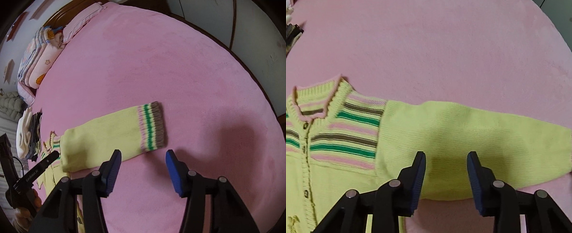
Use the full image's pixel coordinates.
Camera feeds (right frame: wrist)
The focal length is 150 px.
farther one between the spot at x=521, y=103 and the pink bed at x=445, y=40	the pink bed at x=445, y=40
the spot at x=365, y=12 or the yellow cardigan at x=354, y=148 farther away	the spot at x=365, y=12
depth at the spot at x=553, y=49	9 inches
the spot at x=474, y=174 camera range	3 inches
more remote of the spot at x=379, y=37 and the spot at x=425, y=82	the spot at x=379, y=37
the spot at x=411, y=25 camera depth	9 inches
